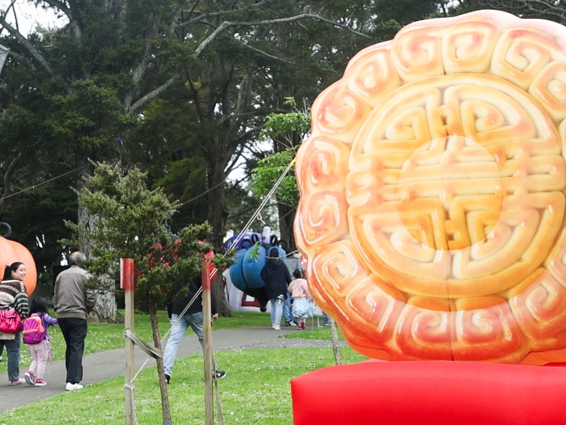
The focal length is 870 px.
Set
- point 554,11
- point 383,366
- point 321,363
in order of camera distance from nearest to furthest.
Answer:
point 383,366 < point 321,363 < point 554,11

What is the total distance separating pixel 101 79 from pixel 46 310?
14.2 meters

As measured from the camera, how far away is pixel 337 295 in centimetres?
793

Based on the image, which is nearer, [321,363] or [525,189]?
[525,189]

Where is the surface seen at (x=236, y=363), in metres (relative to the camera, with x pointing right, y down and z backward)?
(-0.78, 2.52, -14.50)

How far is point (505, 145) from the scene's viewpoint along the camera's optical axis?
7421mm

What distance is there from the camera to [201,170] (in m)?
33.1

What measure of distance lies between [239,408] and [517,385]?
13.4ft

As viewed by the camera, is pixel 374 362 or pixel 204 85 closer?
pixel 374 362

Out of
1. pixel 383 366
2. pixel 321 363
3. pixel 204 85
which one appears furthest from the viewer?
pixel 204 85

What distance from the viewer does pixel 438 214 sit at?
24.8 feet

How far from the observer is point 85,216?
1001 inches

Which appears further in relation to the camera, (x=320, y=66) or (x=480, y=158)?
(x=320, y=66)

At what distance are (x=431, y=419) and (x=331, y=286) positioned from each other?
1740 mm

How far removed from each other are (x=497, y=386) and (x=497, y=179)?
1.81 metres

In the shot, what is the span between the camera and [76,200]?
34.5 meters

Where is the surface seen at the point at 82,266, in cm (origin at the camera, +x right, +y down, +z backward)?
(-199, 54, -859)

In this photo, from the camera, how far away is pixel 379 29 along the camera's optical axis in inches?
1002

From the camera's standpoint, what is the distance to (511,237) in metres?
7.27

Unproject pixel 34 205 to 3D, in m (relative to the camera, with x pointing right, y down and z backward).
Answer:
(-10.92, -0.31, -37.92)

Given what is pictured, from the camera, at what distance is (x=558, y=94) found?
24.0ft

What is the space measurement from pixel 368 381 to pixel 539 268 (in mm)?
1699

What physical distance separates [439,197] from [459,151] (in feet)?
1.43
